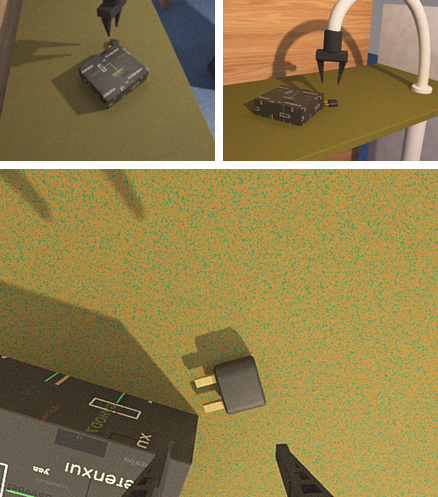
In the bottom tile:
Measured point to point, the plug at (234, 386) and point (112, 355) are 10 centimeters apart.
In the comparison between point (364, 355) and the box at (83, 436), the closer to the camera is the box at (83, 436).
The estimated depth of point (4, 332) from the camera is 21 centimeters.
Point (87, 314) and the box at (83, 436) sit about 9 centimeters from each other.
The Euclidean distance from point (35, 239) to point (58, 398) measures 11 centimeters.
